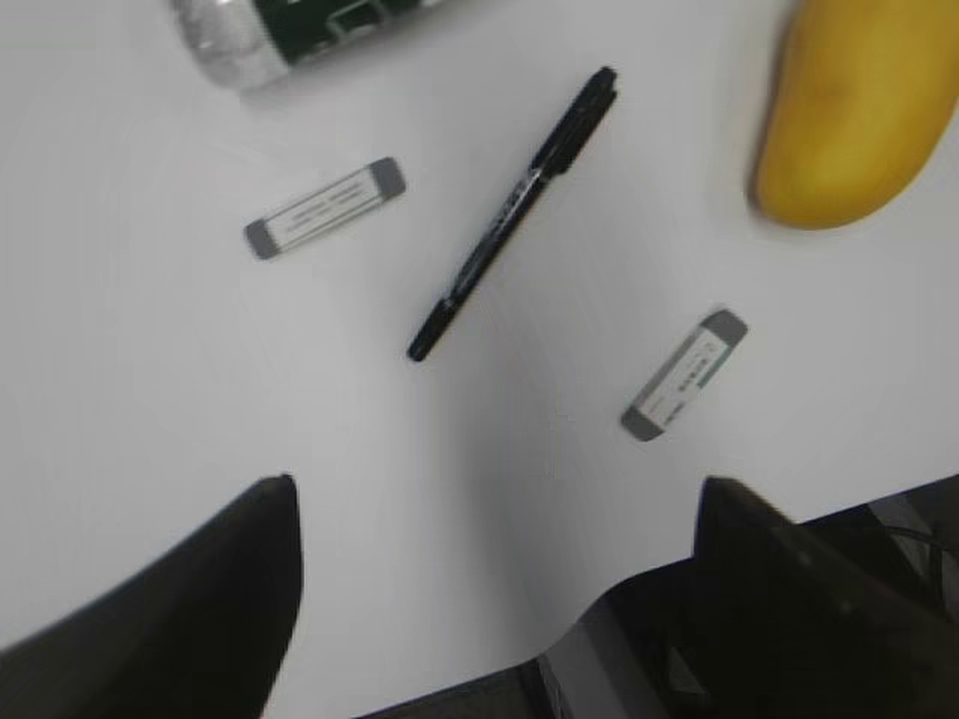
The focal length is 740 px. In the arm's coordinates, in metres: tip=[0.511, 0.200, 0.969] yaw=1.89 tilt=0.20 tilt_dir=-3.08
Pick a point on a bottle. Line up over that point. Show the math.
Bottle: at (244, 44)
Going straight down, the gripper lands at: (464, 335)
Offset right in the picture ≈ -0.079 m
Offset up in the picture ≈ 0.109 m
Picture right, in the arm's axes = (cos(yaw), sin(yaw)) = (cos(1.89), sin(1.89)) = (-0.314, 0.949)
Picture up, in the arm's axes = (-sin(yaw), cos(yaw)) = (-0.949, -0.314)
Move = offset right × picture right + offset up × picture up = -0.079 × (-0.314, 0.949) + 0.109 × (-0.949, -0.314) = (-0.079, -0.109) m
Goal = tip + move = (0.511, 0.200) + (-0.079, -0.109) = (0.432, 0.091) m
Distance to move = √((-0.079)² + (-0.109)²) = 0.135 m
Already lined up (within 0.02 m)? 0.135 ≥ 0.02, so no
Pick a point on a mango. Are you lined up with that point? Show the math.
Mango: at (863, 105)
Going straight down, the gripper lands at: (464, 335)
Offset right in the picture ≈ 0.135 m
Offset up in the picture ≈ 0.090 m
Picture right, in the arm's axes = (cos(yaw), sin(yaw)) = (cos(1.89), sin(1.89)) = (-0.314, 0.949)
Picture up, in the arm's axes = (-sin(yaw), cos(yaw)) = (-0.949, -0.314)
Move = offset right × picture right + offset up × picture up = 0.135 × (-0.314, 0.949) + 0.090 × (-0.949, -0.314) = (-0.128, 0.100) m
Goal = tip + move = (0.511, 0.200) + (-0.128, 0.100) = (0.383, 0.300) m
Distance to move = √((-0.128)² + 0.100²) = 0.162 m
Lined up (within 0.02 m)? 0.162 ≥ 0.02, so no
